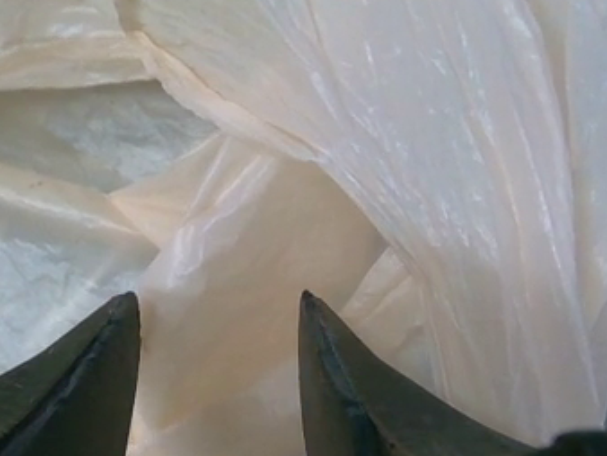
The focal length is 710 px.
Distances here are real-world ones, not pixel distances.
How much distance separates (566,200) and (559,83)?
0.027 metres

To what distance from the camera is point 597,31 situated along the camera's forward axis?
0.169 metres

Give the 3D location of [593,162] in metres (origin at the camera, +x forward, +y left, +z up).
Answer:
(0.162, -0.064, 0.015)

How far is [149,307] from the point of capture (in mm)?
153

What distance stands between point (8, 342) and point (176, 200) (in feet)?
0.246

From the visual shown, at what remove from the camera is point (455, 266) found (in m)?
0.155

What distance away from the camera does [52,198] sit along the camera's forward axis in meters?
0.223

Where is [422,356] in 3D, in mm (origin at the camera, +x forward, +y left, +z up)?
(163, -27, -29)

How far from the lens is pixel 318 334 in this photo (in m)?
0.122

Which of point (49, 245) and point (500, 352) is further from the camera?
point (49, 245)

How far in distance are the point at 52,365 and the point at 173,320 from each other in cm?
5.4

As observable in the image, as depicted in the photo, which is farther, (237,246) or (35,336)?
(35,336)

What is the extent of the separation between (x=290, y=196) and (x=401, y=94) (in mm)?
33

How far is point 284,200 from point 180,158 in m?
0.069

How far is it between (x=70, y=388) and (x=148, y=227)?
125mm

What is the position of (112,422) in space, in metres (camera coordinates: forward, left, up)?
(0.119, 0.033, -0.034)

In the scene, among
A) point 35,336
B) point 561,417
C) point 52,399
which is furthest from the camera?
point 35,336

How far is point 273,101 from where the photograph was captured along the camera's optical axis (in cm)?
15.9

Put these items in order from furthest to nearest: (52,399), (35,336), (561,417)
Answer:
(35,336), (561,417), (52,399)

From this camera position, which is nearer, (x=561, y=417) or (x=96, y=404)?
(x=96, y=404)

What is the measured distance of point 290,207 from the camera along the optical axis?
16.1cm

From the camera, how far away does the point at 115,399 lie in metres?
0.123

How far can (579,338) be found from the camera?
156mm
